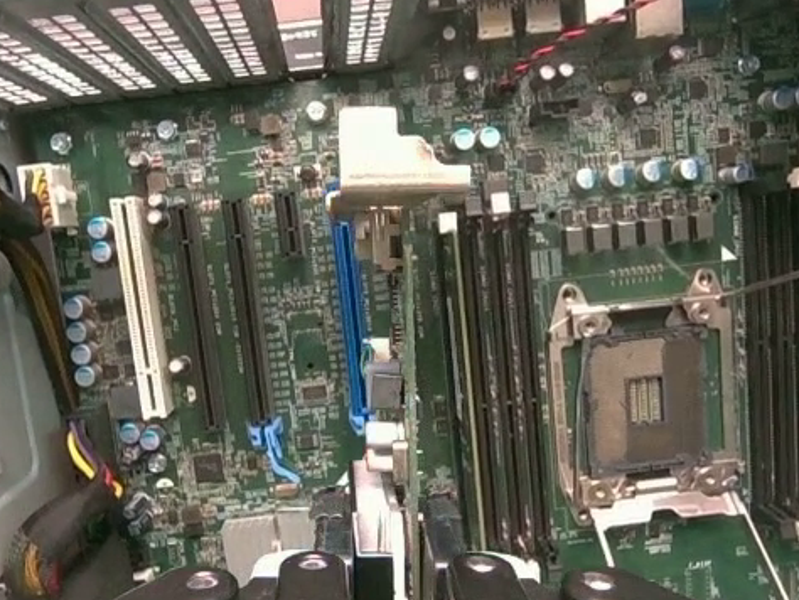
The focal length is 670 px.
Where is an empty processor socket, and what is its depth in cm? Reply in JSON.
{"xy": [644, 396], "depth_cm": 27.2}
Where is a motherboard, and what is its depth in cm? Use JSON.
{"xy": [233, 160], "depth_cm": 26.0}
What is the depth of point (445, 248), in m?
0.248
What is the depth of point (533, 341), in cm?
26.6
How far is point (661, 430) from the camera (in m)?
0.274
